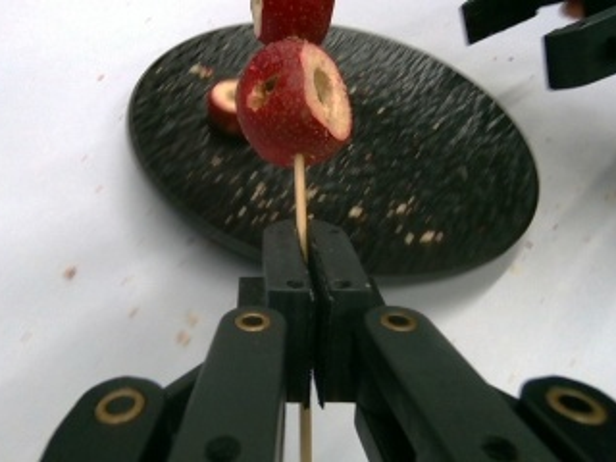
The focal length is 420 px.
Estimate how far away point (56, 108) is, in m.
0.234
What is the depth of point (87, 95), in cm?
24.4
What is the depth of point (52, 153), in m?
0.211
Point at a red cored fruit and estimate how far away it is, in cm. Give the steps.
Position in the image: (289, 95)
Edge pixels: (277, 44), (307, 165)
Span in the image = sqrt((307 - 277)^2 + (165 - 44)^2) = 125 px
Real span: about 2.6 cm
Distance from the camera = focal length * real span / span in the image = 420 * 2.6 / 125 = 8.7 cm
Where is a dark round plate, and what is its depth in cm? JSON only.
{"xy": [426, 187], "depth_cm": 20.7}
